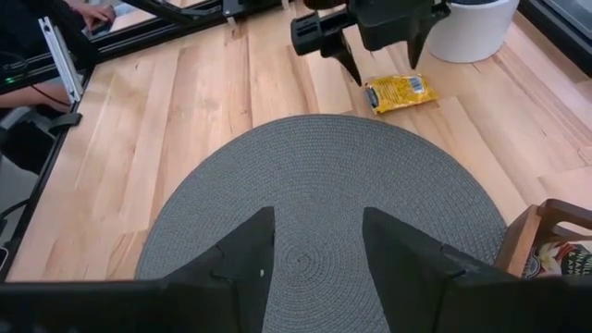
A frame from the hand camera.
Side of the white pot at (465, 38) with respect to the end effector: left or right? Right.
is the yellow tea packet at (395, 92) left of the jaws No.
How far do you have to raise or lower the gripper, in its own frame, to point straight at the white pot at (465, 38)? 7.6 centimetres up.
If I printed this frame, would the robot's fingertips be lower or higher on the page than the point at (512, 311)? Higher.
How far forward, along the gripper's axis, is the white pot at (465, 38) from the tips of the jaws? 28.2 centimetres.
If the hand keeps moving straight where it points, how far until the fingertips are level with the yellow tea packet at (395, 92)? 28.0 centimetres.
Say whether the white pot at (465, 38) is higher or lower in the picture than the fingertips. Higher.
